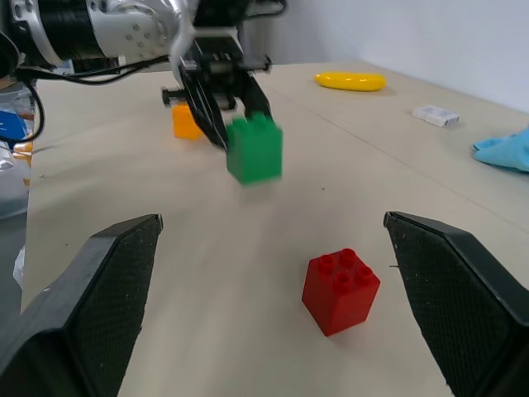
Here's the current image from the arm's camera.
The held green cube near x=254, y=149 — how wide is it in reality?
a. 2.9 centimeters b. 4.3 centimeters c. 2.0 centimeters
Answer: b. 4.3 centimeters
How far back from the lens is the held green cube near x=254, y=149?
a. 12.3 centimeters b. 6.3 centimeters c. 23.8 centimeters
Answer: c. 23.8 centimeters
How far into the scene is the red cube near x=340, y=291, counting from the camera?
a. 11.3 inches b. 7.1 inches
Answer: b. 7.1 inches
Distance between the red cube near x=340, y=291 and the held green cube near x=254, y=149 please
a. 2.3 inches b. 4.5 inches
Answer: b. 4.5 inches
